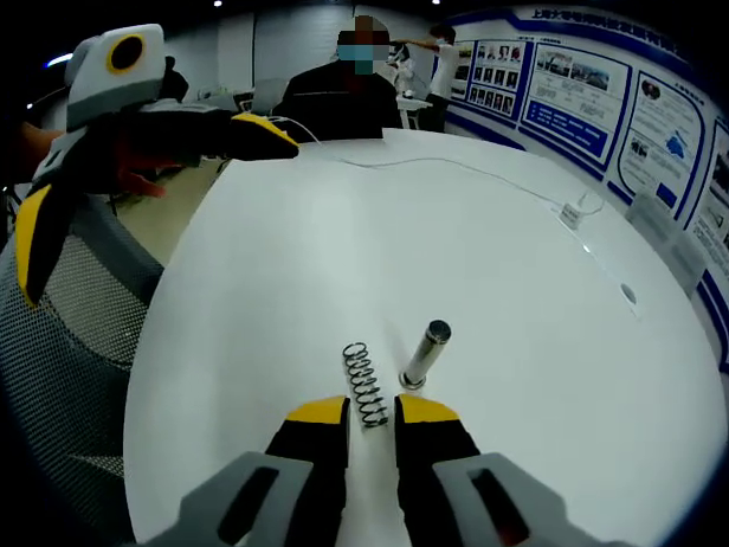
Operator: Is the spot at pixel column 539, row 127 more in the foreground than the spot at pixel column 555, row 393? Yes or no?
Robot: no
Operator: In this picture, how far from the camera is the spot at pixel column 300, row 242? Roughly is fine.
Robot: approx. 9 inches
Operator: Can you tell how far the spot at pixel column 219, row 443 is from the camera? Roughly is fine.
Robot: approx. 4 inches
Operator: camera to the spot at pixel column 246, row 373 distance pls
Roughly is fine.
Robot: approx. 6 inches
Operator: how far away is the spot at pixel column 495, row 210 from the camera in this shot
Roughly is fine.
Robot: approx. 13 inches
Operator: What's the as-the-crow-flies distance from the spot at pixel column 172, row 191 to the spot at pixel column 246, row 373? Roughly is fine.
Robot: approx. 121 inches
